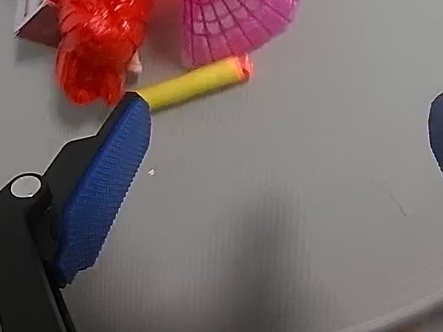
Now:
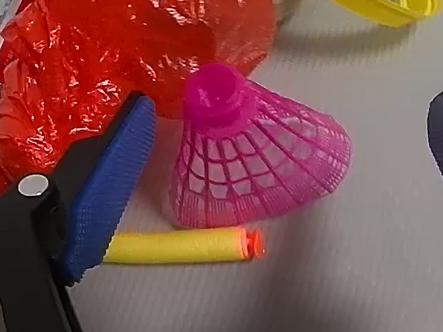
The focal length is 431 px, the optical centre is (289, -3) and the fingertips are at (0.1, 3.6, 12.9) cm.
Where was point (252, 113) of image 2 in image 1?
out of view
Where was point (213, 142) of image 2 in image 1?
out of view
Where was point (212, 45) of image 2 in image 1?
out of view
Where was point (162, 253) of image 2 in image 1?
[186, 88]
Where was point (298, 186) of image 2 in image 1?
[266, 18]
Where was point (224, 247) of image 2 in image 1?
[227, 71]
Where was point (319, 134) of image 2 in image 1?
out of view
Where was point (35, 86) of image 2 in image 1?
out of view
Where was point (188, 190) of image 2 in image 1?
[194, 34]
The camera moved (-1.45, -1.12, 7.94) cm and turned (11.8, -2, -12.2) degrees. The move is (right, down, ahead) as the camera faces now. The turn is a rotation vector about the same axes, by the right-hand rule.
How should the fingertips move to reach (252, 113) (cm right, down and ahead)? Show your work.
Match in image 1: out of view, so can't triangulate
Depth ≈ 11.2 cm
Right of the camera = (x − centre x) × depth ÷ focal length = (252 − 289) × 11.2 ÷ 431 = -1.0 cm
Down from the camera = (y − centre y) × depth ÷ focal length = (113 − (-3)) × 11.2 ÷ 431 = 3.0 cm
Offset = (right, down, depth) − fingertips = (-1.0, 3.0, 11.2) − (0.1, 3.6, 12.9) = (-1.1, -0.6, -1.7) cm
Would closing now pinch that exact spot? yes
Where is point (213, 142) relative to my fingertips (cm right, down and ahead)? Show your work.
Match in image 1: out of view, so can't triangulate
Depth ≈ 11.3 cm
Right of the camera ≈ -2.1 cm
Down from the camera ≈ 4.0 cm
Offset = (right, down, depth) − fingertips = (-2.1, 4.0, 11.3) − (0.1, 3.6, 12.9) = (-2.2, 0.4, -1.6) cm
Would closing now pinch that exact spot? maybe
